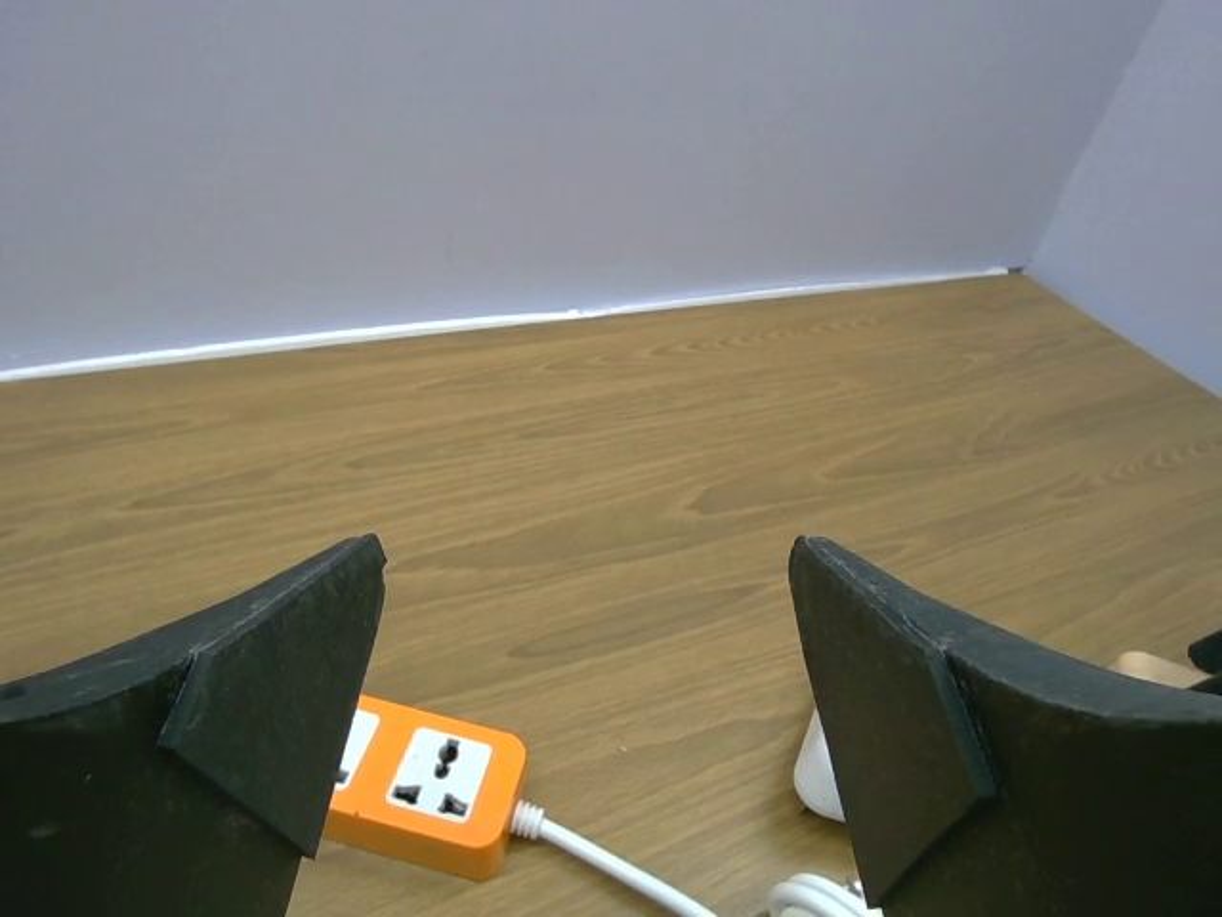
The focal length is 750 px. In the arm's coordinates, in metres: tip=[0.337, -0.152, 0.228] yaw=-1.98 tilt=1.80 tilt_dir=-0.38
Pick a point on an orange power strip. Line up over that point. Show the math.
Orange power strip: pixel (411, 774)
Going straight down, the gripper lands: below the image
Error right in the image ≈ -0.056 m
Error up in the image ≈ 0.051 m
Image right, in the arm's axes = (cos(yaw), sin(yaw)) = (cos(-1.98), sin(-1.98)) = (-0.398, -0.917)
Image up, in the arm's axes = (-sin(yaw), cos(yaw)) = (0.917, -0.398)
Move = error right × image right + error up × image up = -0.056 × (-0.398, -0.917) + 0.051 × (0.917, -0.398) = (0.069, 0.031) m
New position = tip + move = (0.337, -0.152) + (0.069, 0.031) = (0.406, -0.121) m
Distance to move = √(0.069² + 0.031²) = 0.076 m
Lined up before the move (within 0.02 m)? 0.076 ≥ 0.02, so no
